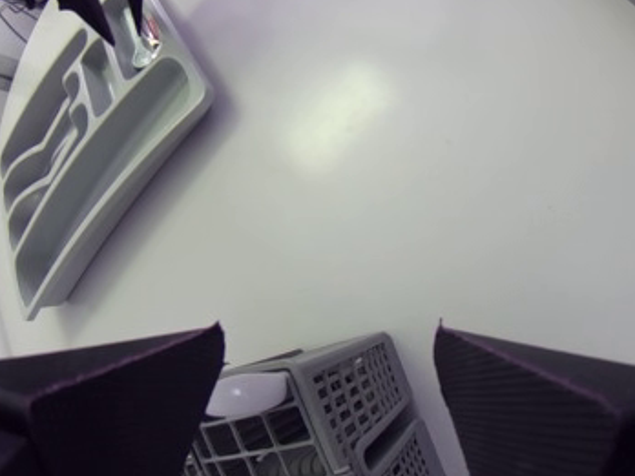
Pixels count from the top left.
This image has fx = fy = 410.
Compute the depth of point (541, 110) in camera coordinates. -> Around 22.1 cm.
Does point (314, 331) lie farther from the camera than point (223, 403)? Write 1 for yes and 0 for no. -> 1
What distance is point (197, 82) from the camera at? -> 31.1 cm, roughly.
